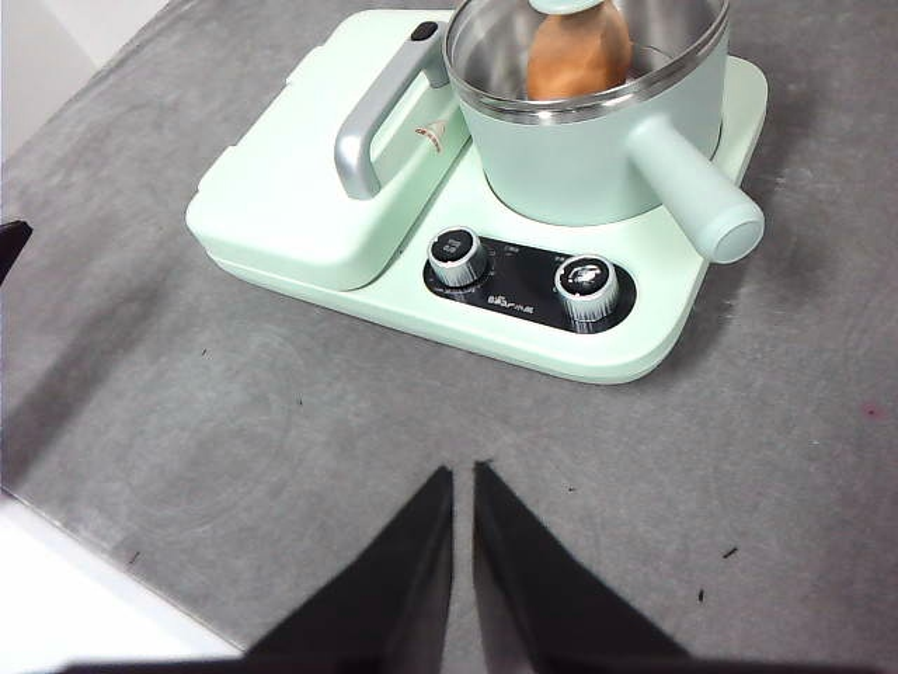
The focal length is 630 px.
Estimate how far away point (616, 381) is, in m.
0.350
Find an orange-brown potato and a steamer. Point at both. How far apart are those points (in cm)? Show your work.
Orange-brown potato: at (577, 58), depth ≈ 35.3 cm
Steamer: at (588, 156), depth ≈ 33.9 cm
Difference across the image ≈ 5.8 cm
Depth difference = 35.3 - 33.9 = 1.4 cm
Distance = √(difference across the image² + depth difference²) = √(5.8² + 1.4²) = 6.0 cm
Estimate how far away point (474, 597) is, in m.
0.340
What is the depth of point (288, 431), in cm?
43.6
